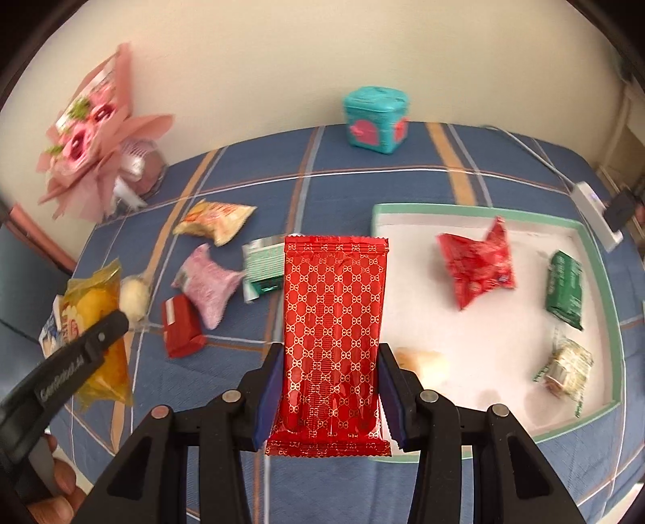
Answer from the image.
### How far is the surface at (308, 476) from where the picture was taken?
16.4 centimetres

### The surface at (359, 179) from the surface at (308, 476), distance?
33.2 centimetres

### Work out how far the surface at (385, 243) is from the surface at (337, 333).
5.0 centimetres

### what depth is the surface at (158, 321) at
26.1 centimetres

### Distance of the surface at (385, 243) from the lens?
12.1 centimetres

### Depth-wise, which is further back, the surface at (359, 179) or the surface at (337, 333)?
the surface at (359, 179)

